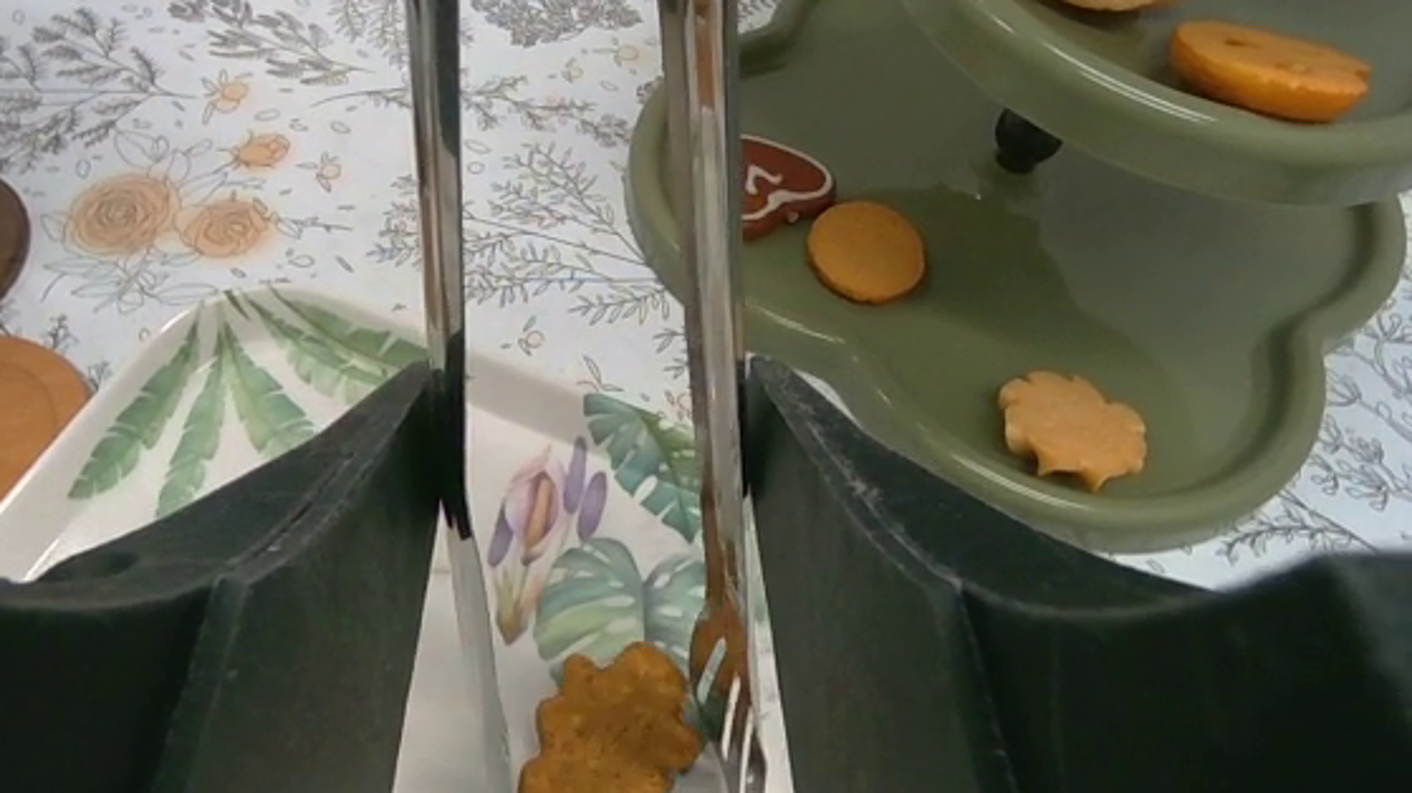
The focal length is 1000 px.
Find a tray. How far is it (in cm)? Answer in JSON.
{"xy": [1201, 309], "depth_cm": 34.2}
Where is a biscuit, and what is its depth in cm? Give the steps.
Pixel: (865, 248)
Edge pixels: (809, 252), (925, 252)
Apparent size = 925 - 809 = 116 px
Real size ≈ 4.2 cm
Depth = focal length * real size / apparent size = 1000 * 4.2 / 116 = 36.2 cm
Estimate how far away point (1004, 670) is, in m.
0.053
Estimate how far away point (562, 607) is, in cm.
27.2
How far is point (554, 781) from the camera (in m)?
0.233
